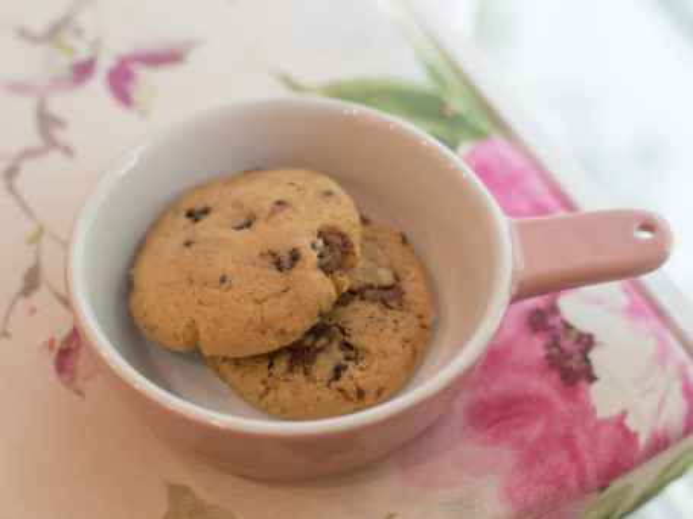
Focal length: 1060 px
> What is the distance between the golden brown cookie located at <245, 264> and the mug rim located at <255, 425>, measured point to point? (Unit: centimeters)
That's roughly 5.5 centimeters.
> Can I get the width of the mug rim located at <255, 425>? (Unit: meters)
0.116 meters or so.
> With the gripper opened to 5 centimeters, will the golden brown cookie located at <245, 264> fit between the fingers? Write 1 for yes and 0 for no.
0
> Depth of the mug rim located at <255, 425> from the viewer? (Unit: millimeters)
About 264 millimeters.
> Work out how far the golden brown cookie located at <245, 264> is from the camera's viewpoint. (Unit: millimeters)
I'd say 301 millimeters.
